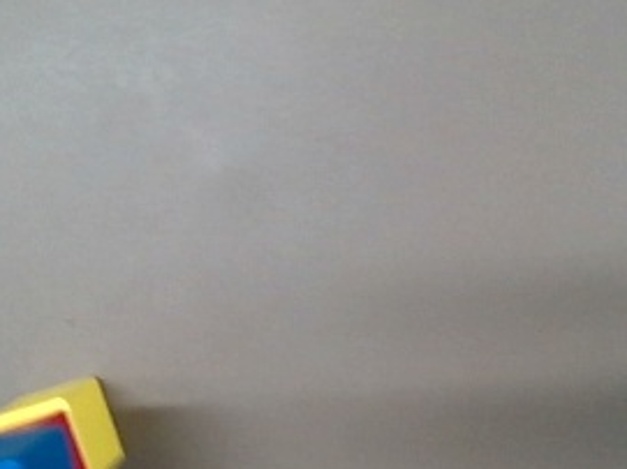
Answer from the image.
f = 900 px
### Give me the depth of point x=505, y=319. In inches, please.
around 19.0 inches

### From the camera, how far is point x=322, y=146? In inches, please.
around 19.1 inches

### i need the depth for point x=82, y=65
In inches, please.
around 19.6 inches

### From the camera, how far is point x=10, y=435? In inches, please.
around 17.5 inches

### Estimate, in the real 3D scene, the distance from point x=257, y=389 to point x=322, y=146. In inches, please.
around 5.5 inches

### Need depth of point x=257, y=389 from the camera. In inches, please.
around 19.8 inches

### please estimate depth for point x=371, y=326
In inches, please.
around 19.4 inches

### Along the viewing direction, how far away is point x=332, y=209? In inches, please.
around 19.2 inches

